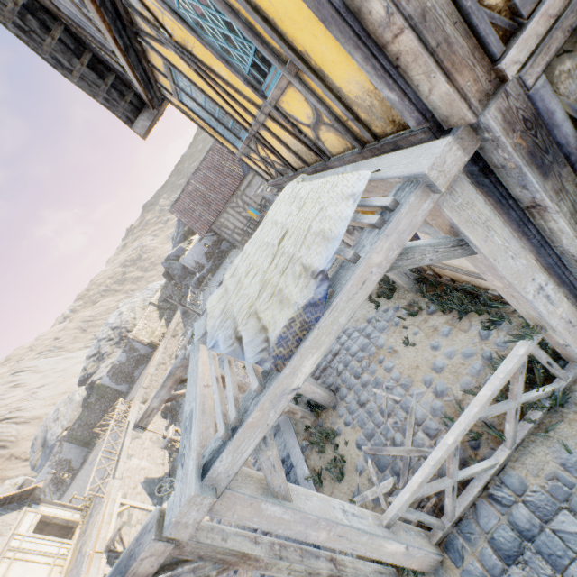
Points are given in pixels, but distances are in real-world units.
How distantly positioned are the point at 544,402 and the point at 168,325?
119 feet

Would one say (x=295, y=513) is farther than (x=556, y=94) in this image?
Yes

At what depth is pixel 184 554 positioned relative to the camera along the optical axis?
7.50 feet

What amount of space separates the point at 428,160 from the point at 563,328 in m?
2.16

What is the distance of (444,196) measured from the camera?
1.92 meters

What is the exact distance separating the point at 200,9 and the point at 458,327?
4871 millimetres

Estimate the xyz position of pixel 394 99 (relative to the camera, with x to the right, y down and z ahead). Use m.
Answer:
(0.69, -1.22, 1.87)

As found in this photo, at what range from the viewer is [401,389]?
15.2ft

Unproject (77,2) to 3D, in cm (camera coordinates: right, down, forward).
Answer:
(-245, -332, 335)

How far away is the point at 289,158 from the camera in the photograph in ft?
14.3

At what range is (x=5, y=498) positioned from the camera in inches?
594

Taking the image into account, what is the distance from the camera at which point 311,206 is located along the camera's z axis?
2891 millimetres

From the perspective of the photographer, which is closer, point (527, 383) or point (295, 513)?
point (295, 513)

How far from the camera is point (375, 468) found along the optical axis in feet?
14.0

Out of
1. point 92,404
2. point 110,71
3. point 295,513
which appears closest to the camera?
point 295,513

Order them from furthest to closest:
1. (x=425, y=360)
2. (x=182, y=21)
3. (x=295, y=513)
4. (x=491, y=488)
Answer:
(x=425, y=360), (x=491, y=488), (x=182, y=21), (x=295, y=513)

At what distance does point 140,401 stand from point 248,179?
67.3 feet

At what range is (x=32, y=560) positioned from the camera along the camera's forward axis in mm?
13953

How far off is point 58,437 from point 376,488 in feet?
133

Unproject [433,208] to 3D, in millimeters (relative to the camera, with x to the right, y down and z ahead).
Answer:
(1004, -554, 2002)

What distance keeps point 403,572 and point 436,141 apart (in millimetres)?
4467

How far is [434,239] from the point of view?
2.17m
